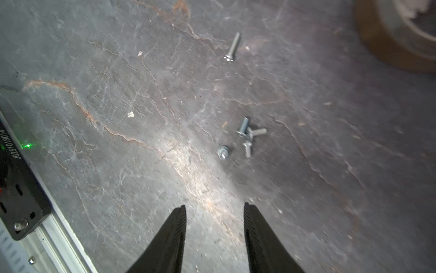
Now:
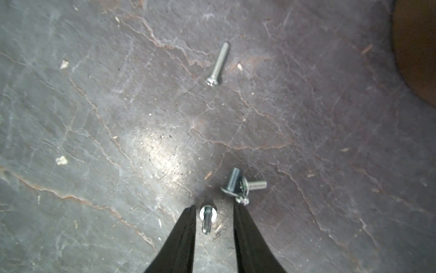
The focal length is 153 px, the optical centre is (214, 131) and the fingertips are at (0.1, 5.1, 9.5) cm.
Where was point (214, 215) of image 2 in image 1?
[227, 154]
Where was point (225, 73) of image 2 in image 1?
[237, 52]
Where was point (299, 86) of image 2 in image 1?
[289, 58]
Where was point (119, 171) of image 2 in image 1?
[165, 121]
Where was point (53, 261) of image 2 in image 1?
[116, 188]
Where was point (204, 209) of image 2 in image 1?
[220, 148]
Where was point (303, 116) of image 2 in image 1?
[292, 79]
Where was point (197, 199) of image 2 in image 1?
[216, 142]
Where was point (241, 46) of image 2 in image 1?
[248, 35]
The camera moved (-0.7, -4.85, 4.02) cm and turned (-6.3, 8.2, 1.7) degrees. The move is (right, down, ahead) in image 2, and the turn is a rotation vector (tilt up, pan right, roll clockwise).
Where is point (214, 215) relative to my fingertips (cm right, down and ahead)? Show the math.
Same point in image 1: (227, 154)
Lens distortion: small
Corrected for the turn = (227, 154) rotated by (6.3, -8.2, -1.7) degrees = (205, 137)
Disparity in y = 137 − 215 = -78 px
Pixels from centre = 137 − 131 = 6 px
Depth = (focal length × move down − pixels from centre × move ahead) / disparity = (153 × (-4.85) − 6 × 4.02) / (-78) = (-742.05 − 24.12) / (-78) = -766.17 / (-78) = 9.8 cm
Right of the camera ≈ 0.0 cm
Down from the camera ≈ 5.0 cm
From the fingertips = (right, down, depth) − fingertips = (0.0, 5.0, 9.8) − (0.1, 5.1, 9.5) = (-0.1, -0.1, 0.3) cm
If I closed now, would that point be between the fingertips? yes
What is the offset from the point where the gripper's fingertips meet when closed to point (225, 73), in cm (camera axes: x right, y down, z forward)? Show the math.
Same point in image 1: (237, 52)
Lens distortion: small, but non-square pixels can throw off triangulation
Depth by eye ≈ 9.0 cm
Right of the camera ≈ 0.6 cm
Down from the camera ≈ -3.2 cm
From the fingertips = (right, down, depth) − fingertips = (0.6, -3.2, 9.0) − (0.1, 5.1, 9.5) = (0.5, -8.3, -0.5) cm
If I closed now, would that point be between the fingertips? no
